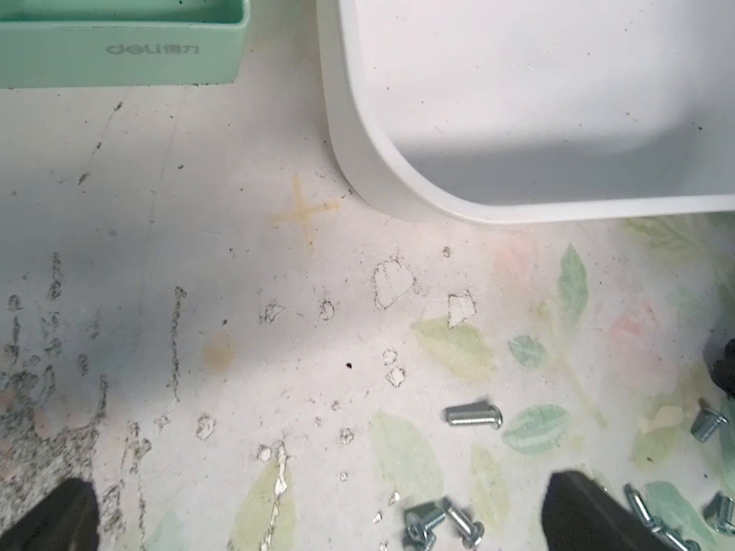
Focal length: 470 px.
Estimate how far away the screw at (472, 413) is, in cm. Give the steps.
Actual size ~ 2.5 cm
Edges: (444, 412), (501, 415)
Size in pixels = sqrt((501 - 444)**2 + (415 - 412)**2) = 57 px
Depth = focal length * actual size / size in pixels = 470 * 2.5 / 57 = 20.6 cm
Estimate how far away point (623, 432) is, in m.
0.231
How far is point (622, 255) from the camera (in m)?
0.245
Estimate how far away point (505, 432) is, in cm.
21.4
